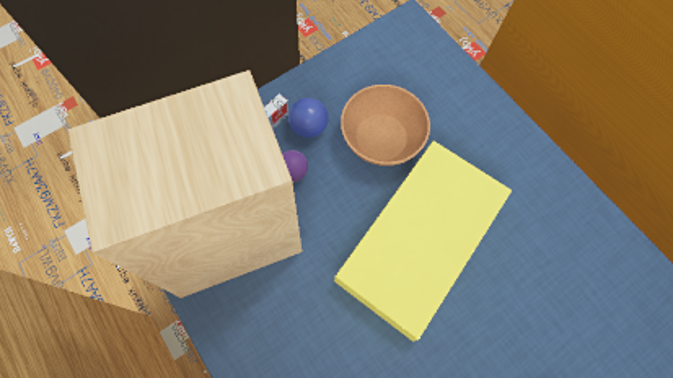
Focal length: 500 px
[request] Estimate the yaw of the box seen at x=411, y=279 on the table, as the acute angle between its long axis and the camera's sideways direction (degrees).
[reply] 54
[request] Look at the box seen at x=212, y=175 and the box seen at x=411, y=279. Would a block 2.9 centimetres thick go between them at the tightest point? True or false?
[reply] True.
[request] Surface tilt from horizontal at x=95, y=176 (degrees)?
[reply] 0
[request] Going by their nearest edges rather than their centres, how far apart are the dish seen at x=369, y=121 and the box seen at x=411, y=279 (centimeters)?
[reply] 0.6
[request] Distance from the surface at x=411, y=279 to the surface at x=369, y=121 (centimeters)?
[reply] 21.3
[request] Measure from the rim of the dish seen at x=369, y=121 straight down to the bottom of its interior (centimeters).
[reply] 4.1
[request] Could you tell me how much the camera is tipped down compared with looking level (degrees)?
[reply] 71
